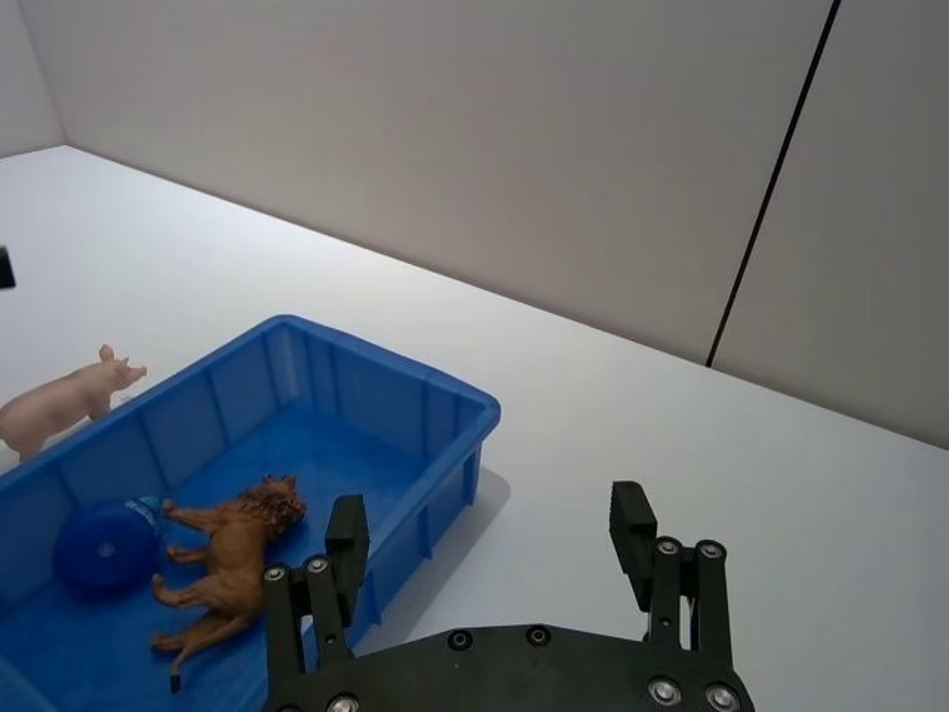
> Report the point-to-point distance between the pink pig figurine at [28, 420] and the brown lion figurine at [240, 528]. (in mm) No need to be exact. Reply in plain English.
Roughly 158 mm in a straight line.
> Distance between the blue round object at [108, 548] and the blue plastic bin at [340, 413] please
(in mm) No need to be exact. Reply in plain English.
About 160 mm, straight-line.
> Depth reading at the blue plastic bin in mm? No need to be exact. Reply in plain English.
The depth is 410 mm.
